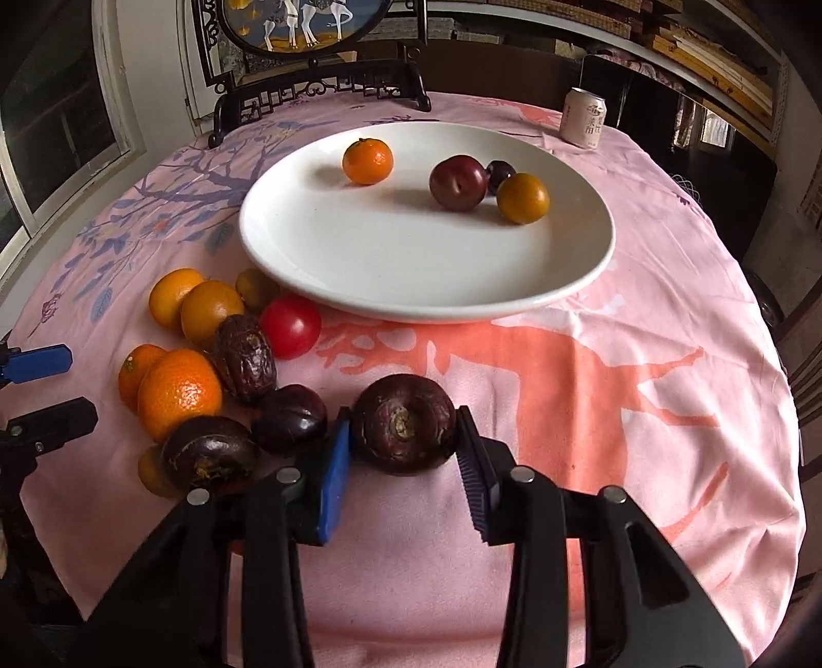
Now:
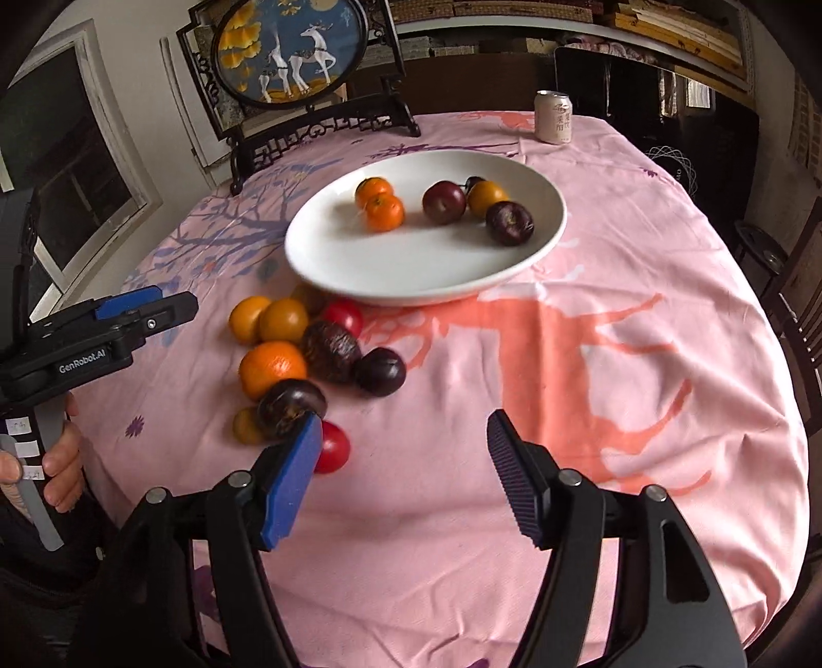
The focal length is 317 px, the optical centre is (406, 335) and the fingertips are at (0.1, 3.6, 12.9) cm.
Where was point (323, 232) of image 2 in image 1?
[293, 199]
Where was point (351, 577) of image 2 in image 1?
out of view
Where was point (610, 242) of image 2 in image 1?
[651, 272]
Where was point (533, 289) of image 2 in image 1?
[566, 319]
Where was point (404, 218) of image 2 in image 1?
[402, 196]
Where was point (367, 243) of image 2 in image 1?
[348, 222]
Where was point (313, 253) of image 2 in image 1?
[274, 226]
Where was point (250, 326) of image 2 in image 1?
[172, 310]
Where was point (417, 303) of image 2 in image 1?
[408, 320]
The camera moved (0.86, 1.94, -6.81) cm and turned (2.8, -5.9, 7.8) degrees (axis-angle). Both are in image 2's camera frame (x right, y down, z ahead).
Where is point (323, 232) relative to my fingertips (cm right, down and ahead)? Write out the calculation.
In image 1: (293, 199)
Lens distortion: too large to triangulate
Depth ≈ 29.8 cm
Right of the camera ≈ -8.4 cm
Down from the camera ≈ -10.4 cm
From the fingertips = (right, down, depth) − fingertips = (-8.4, -10.4, 29.8) − (0.1, 3.6, 12.9) = (-8.5, -14.0, 16.9) cm
Between the fingers? no
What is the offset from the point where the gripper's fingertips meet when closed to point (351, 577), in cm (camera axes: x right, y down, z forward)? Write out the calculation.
In image 1: out of view, so can't triangulate
Depth ≈ 11.4 cm
Right of the camera ≈ -2.6 cm
Down from the camera ≈ 11.3 cm
From the fingertips = (right, down, depth) − fingertips = (-2.6, 11.3, 11.4) − (0.1, 3.6, 12.9) = (-2.7, 7.7, -1.5) cm
Between the fingers? no
